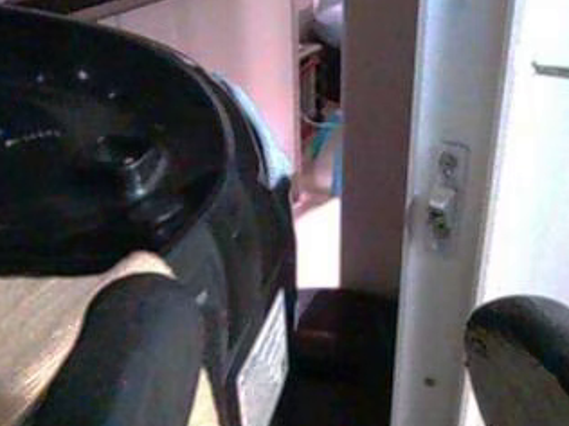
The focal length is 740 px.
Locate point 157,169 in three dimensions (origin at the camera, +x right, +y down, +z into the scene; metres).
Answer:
(-0.055, -0.018, 0.322)

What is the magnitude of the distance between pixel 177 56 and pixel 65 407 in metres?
0.285

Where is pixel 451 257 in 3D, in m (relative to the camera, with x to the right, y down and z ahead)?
(0.087, 0.024, 0.384)

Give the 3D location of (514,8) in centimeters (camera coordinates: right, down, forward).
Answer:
(9.8, -8.8, 32.1)

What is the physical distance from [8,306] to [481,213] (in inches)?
9.51

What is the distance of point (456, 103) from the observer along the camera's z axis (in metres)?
0.352

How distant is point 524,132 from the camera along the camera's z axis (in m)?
0.326

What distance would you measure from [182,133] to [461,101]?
0.433 ft

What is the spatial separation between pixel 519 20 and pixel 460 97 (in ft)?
0.147

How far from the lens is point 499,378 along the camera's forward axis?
0.094 m

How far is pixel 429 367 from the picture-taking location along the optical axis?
1.381 feet

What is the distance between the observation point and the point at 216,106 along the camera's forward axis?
12.65 inches

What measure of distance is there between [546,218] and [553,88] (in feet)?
0.194

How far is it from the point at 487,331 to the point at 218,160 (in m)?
0.221

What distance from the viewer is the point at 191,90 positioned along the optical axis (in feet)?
1.071

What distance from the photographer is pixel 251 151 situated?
329mm

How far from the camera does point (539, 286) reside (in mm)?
351

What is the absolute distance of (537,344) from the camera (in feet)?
0.275
